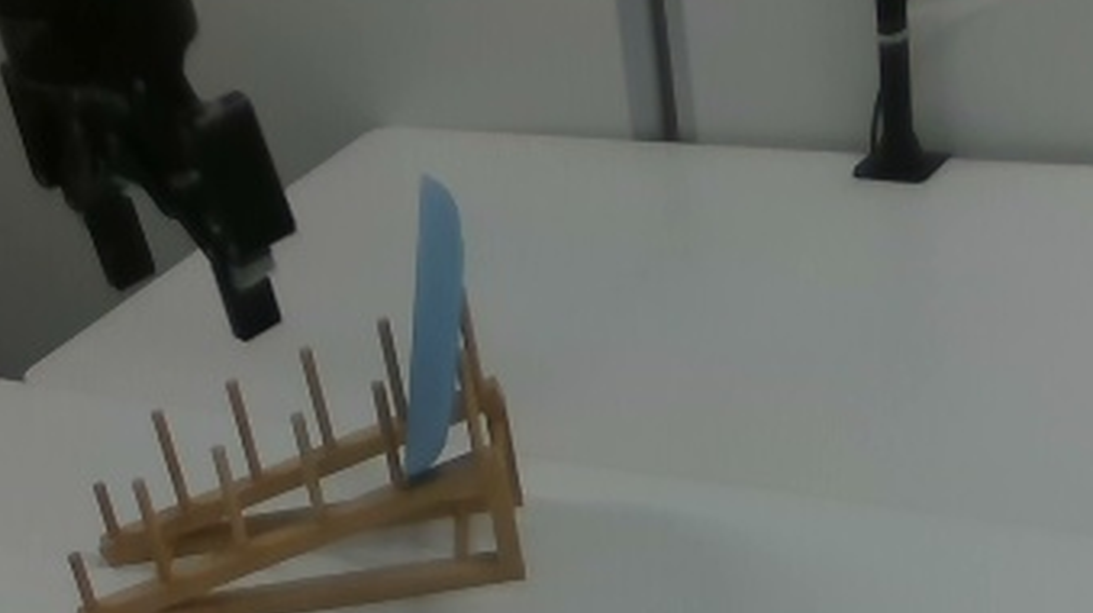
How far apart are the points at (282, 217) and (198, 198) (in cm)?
3.6
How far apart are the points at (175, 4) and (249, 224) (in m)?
0.088
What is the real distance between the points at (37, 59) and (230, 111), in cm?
7.6
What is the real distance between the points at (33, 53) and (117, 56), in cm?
3.2
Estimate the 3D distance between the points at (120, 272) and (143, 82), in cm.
13.0
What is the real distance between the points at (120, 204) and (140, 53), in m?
0.119
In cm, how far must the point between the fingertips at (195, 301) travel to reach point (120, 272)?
4.5
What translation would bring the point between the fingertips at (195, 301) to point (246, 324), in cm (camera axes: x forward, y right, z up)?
-3.9, 3.0, -1.5
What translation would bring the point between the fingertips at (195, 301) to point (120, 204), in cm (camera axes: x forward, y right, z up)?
0.9, -3.4, 4.4
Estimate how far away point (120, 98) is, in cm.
77.1
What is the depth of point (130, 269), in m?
0.870
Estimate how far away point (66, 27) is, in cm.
73.6
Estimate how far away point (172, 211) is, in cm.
77.9
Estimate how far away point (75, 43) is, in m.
0.739
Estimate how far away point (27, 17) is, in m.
0.737
